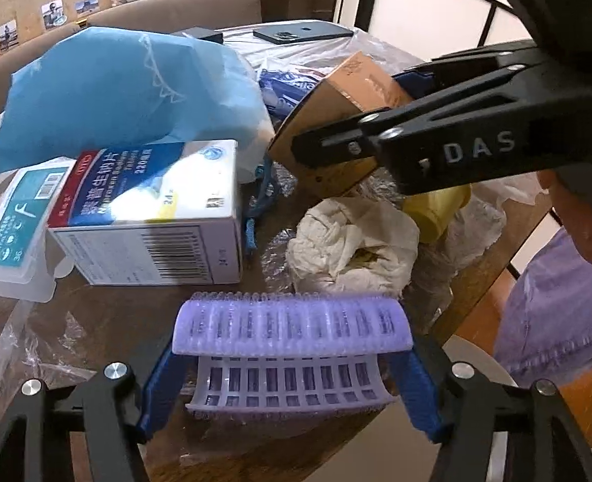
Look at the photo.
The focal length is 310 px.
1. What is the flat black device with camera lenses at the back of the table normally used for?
It looks like a phone, which is normally used for calls, messages and taking photos.
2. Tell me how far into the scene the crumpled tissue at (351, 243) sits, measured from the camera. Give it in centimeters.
11.7 centimetres
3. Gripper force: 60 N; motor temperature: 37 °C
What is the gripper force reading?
The gripper force reading is 60 N.
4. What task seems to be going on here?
Items on a cluttered table seem to be getting picked up, perhaps to tidy it.
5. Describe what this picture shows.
A gripper holds a purple ribbed plastic object over a cluttered table with a medicine-style box, a blue plastic bag, a crumpled whitish wad and a phone, while another black gripper reaches in from the right.
